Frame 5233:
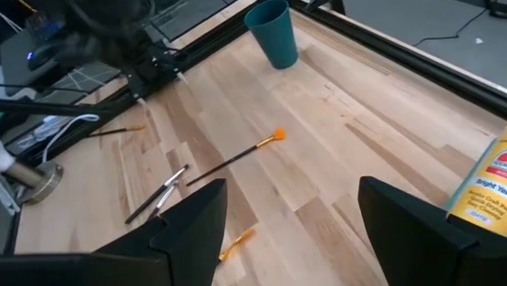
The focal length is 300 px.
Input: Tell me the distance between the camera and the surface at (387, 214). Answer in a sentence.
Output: The surface at (387, 214) has a depth from the camera of 3.3 inches.
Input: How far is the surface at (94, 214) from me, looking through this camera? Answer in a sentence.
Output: The picture puts the surface at (94, 214) at a depth of 20.8 inches.
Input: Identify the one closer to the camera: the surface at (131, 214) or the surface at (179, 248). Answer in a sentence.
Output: Between the surface at (131, 214) and the surface at (179, 248), the lens is nearest to the surface at (179, 248).
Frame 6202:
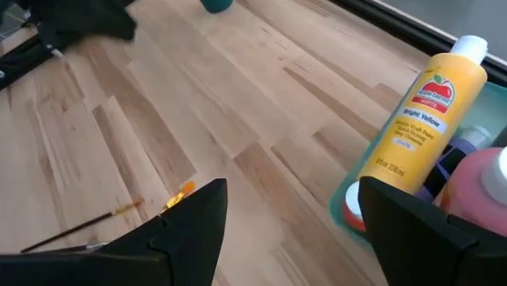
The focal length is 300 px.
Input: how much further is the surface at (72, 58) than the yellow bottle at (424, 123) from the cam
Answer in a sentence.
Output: Depth-wise, the surface at (72, 58) exceeds the yellow bottle at (424, 123) by 14.1 inches.
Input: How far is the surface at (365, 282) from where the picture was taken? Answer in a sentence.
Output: The picture puts the surface at (365, 282) at a depth of 10.6 inches.
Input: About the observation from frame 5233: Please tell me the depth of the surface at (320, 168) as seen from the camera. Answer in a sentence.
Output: The range from the camera to the surface at (320, 168) is 15.9 inches.
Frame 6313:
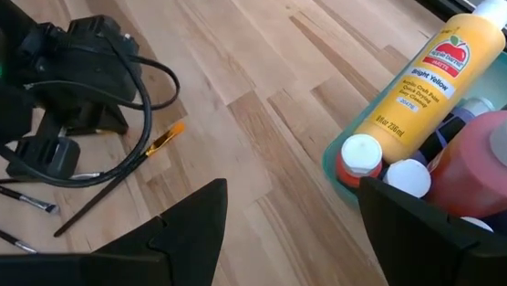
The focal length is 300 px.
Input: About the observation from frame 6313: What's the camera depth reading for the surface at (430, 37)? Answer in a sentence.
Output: As far as I can tell, the surface at (430, 37) is 13.2 inches from the camera.
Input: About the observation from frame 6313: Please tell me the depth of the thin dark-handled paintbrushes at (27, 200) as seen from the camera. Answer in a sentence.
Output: The thin dark-handled paintbrushes at (27, 200) appear at a camera distance of 14.2 inches.
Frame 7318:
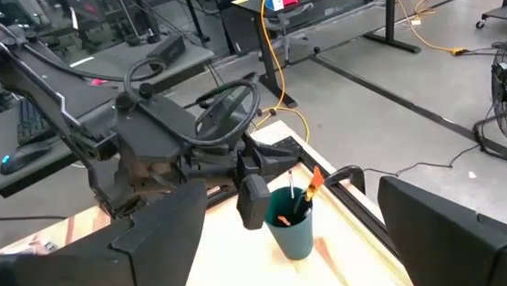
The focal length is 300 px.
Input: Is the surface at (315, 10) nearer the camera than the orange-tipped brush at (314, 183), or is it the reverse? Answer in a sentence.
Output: Between the surface at (315, 10) and the orange-tipped brush at (314, 183), the one closer to the camera is the orange-tipped brush at (314, 183).
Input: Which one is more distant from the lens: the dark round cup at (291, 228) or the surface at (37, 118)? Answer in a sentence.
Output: Depth comparison of the dark round cup at (291, 228) and the surface at (37, 118): the farther is the surface at (37, 118).
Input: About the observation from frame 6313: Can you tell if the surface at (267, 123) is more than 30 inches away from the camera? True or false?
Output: false
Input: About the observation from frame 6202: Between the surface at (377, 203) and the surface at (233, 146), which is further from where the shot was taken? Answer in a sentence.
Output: Of the surface at (233, 146) and the surface at (377, 203), the camera is farther from the surface at (233, 146).
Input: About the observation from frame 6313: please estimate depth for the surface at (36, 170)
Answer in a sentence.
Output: As far as I can tell, the surface at (36, 170) is 10.3 inches from the camera.
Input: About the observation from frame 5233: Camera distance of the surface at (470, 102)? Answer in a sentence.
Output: The distance from the camera to the surface at (470, 102) comes out to 14.6 inches.
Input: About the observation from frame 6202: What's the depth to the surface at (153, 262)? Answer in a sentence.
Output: The surface at (153, 262) has a depth from the camera of 2.1 inches.
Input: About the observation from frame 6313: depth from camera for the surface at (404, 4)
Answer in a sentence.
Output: Along the camera's viewing axis, the surface at (404, 4) is 14.2 inches out.
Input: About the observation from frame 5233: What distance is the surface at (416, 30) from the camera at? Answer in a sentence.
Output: The z-distance from the camera to the surface at (416, 30) is 67.3 inches.
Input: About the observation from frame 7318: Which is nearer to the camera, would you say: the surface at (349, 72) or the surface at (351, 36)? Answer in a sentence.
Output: Checking the surface at (349, 72) against the surface at (351, 36), the one with less depth is the surface at (349, 72).
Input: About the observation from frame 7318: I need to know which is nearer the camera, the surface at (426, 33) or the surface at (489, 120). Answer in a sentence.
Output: From the camera's viewpoint, the closer of the surface at (426, 33) and the surface at (489, 120) is the surface at (489, 120).
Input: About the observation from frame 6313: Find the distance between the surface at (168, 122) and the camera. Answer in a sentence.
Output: The depth of the surface at (168, 122) is 14.4 inches.
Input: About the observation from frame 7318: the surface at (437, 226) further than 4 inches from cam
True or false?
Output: false
